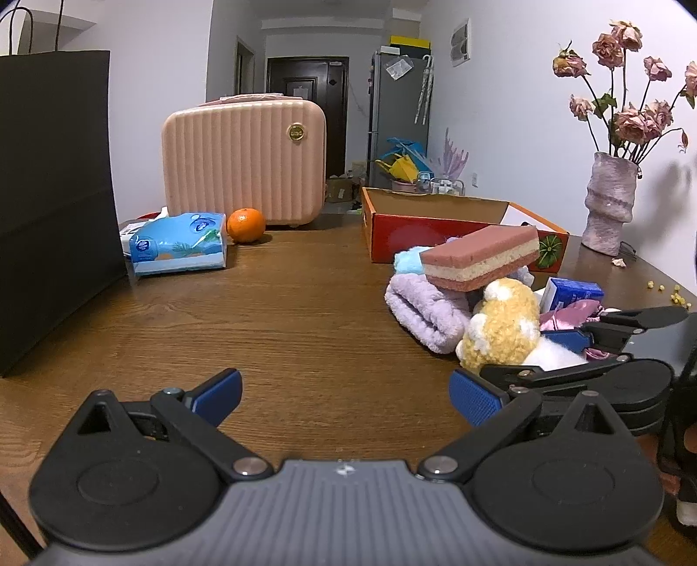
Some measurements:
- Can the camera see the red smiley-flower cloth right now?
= No
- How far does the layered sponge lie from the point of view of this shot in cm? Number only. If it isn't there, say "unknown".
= 24.9
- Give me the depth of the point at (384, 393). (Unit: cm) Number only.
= 23.3
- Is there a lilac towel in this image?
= Yes
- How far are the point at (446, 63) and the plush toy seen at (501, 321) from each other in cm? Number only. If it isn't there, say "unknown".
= 277.0
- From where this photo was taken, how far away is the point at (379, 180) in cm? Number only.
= 302.0
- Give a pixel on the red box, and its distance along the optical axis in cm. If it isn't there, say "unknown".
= (436, 227), 42.8 cm
